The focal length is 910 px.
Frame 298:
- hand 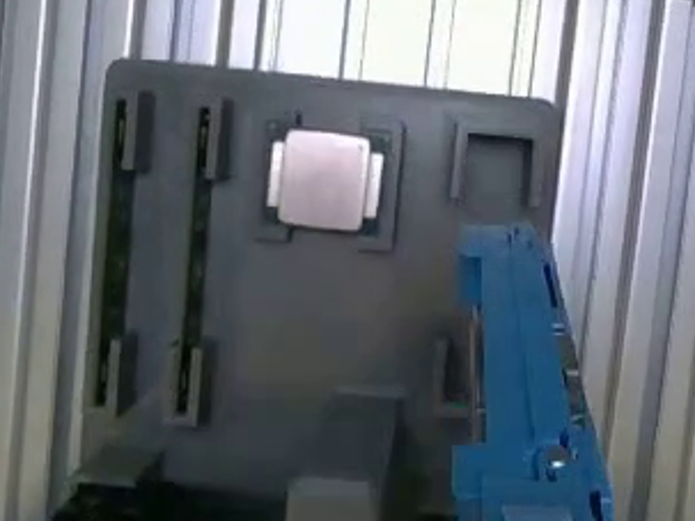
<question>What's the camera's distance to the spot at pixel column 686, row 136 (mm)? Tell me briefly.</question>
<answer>Maybe 405 mm.</answer>
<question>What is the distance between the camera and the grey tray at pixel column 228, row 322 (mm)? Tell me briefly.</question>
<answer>Roughly 422 mm.</answer>
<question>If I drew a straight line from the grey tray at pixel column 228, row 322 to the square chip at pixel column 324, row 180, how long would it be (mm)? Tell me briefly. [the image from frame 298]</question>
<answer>Looks like 80 mm.</answer>
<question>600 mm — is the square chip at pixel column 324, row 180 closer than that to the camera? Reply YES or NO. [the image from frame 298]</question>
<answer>YES.</answer>
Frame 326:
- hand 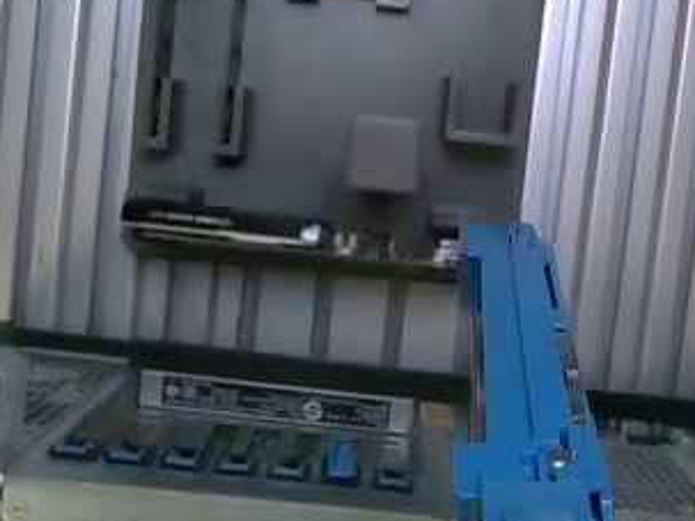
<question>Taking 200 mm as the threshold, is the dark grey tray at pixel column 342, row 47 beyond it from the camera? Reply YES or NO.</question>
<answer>YES.</answer>
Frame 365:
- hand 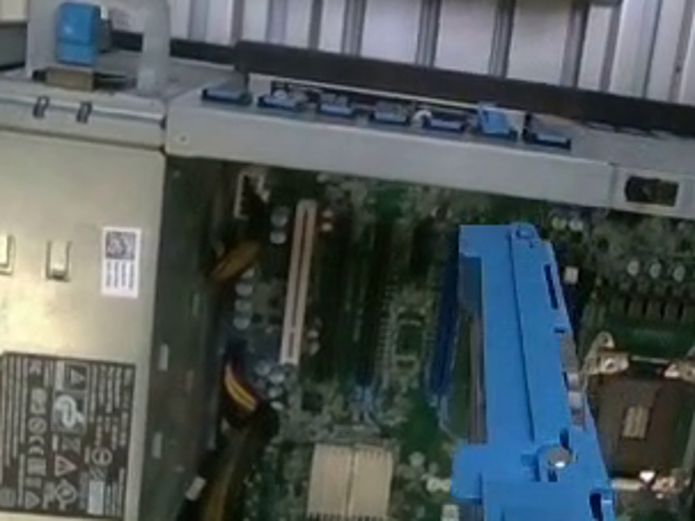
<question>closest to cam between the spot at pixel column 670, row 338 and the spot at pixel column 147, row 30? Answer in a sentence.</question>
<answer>It's the spot at pixel column 147, row 30.</answer>
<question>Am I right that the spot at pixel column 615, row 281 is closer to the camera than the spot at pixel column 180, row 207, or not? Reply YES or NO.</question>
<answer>NO.</answer>
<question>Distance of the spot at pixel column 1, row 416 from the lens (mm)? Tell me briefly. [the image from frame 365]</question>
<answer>About 354 mm.</answer>
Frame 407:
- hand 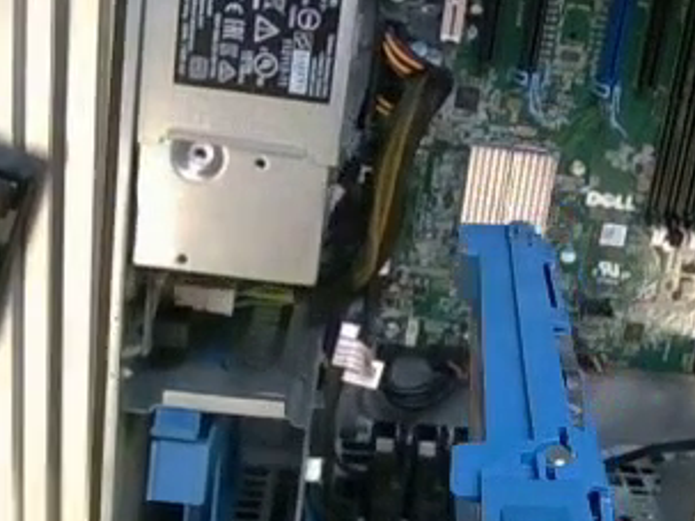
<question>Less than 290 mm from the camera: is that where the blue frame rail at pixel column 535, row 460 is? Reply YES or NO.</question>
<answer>YES.</answer>
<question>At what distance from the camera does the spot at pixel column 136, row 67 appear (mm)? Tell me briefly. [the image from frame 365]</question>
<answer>Roughly 355 mm from the viewpoint.</answer>
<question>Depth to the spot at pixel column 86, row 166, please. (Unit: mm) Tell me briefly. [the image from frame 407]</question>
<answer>Looks like 494 mm.</answer>
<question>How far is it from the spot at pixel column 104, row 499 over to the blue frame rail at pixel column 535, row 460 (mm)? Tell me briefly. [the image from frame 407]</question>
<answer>About 254 mm apart.</answer>
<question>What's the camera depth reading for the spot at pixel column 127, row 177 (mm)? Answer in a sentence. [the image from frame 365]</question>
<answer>It's roughly 327 mm from the lens.</answer>
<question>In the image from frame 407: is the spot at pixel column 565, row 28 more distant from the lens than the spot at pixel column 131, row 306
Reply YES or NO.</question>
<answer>YES.</answer>
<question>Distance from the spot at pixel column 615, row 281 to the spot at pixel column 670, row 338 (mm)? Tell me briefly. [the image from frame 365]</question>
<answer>Somewhere around 49 mm.</answer>
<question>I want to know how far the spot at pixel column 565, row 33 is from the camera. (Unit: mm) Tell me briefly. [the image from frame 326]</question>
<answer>Roughly 472 mm.</answer>
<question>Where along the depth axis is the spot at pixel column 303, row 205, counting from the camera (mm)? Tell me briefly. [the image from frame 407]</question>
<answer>316 mm from the camera.</answer>
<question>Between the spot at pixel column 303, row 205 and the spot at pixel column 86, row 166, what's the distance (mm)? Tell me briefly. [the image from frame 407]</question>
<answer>Best guess: 218 mm.</answer>
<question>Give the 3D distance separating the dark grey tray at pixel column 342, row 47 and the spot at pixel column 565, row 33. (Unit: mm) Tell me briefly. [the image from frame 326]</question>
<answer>Just about 120 mm.</answer>
